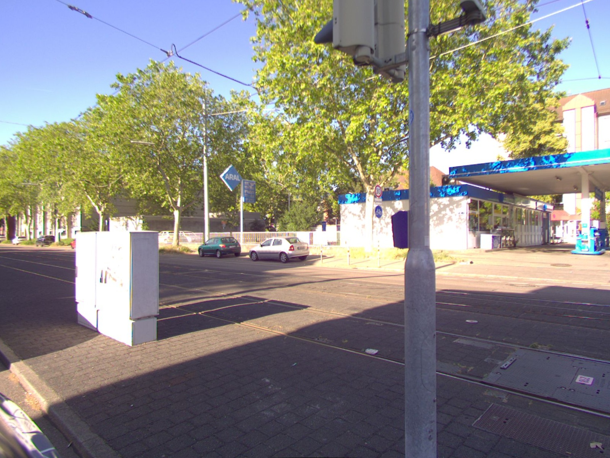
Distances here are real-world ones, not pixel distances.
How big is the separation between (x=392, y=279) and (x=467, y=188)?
43.2 ft

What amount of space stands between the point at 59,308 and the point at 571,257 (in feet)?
68.1

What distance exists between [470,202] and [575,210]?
120ft

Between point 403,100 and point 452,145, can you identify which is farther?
point 452,145

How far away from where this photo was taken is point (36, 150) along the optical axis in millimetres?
43395

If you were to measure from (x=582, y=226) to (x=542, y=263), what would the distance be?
38.0 metres

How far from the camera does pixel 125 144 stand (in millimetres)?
28789

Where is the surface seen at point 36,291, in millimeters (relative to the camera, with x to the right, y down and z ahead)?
(-6717, 1525, 9762)

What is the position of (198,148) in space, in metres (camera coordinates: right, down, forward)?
(-10.43, -7.74, 37.93)

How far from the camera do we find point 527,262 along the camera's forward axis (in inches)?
664

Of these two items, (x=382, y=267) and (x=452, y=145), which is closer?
(x=382, y=267)

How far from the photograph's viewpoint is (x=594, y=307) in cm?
668

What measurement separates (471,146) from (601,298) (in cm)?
1405

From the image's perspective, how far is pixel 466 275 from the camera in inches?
569

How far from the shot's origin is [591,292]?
28.3 feet

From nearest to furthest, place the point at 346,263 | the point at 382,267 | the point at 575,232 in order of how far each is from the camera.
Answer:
1. the point at 382,267
2. the point at 346,263
3. the point at 575,232

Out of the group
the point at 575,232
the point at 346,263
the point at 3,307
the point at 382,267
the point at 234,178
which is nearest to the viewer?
the point at 3,307

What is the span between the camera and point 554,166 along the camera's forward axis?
1912 centimetres

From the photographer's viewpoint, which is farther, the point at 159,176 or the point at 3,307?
the point at 159,176

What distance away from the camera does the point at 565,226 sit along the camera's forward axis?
47319mm

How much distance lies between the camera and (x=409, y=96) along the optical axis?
6.20 feet

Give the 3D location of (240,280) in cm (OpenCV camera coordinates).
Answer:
(-189, 149, 1136)

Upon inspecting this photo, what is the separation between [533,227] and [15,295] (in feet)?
125
